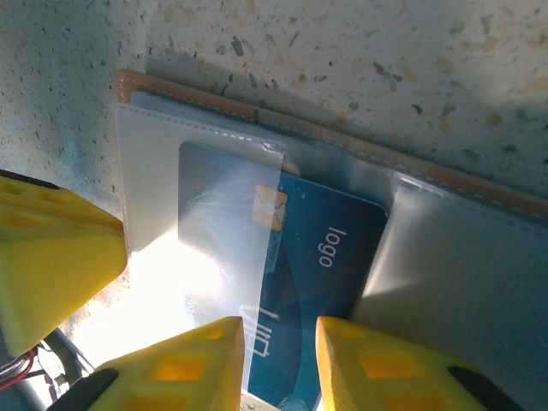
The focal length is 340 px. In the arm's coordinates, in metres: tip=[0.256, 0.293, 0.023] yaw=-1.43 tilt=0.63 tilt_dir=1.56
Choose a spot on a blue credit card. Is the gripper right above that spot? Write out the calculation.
Blue credit card: pixel (326, 230)
Where the gripper would land: (289, 324)
Error right in the picture ≈ 0.010 m
Error up in the picture ≈ 0.032 m
Picture right, in the arm's axes = (cos(yaw), sin(yaw)) = (cos(-1.43), sin(-1.43)) = (0.140, -0.990)
Picture up, in the arm's axes = (-sin(yaw), cos(yaw)) = (0.990, 0.140)
Move = error right × picture right + error up × picture up = 0.010 × (0.140, -0.990) + 0.032 × (0.990, 0.140) = (0.033, -0.005) m
Target = tip + move = (0.256, 0.293) + (0.033, -0.005) = (0.289, 0.288) m
Length of the move = √(0.033² + (-0.005)²) = 0.033 m
Lined up (within 0.02 m)? 0.033 ≥ 0.02, so no
